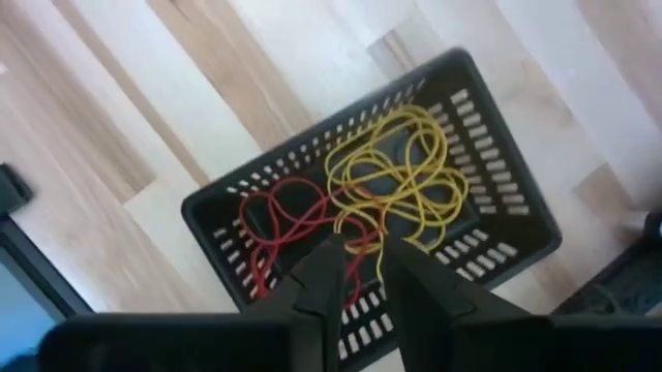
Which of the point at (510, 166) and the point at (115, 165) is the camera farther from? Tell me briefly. The point at (115, 165), it's more distant.
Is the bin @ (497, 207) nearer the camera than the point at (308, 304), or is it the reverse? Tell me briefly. The point at (308, 304) is closest.
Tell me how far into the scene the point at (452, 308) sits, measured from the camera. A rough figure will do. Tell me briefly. 61mm or so.
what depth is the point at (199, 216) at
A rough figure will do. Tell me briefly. 156mm, roughly.
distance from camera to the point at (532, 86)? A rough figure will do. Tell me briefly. I'd say 220mm.
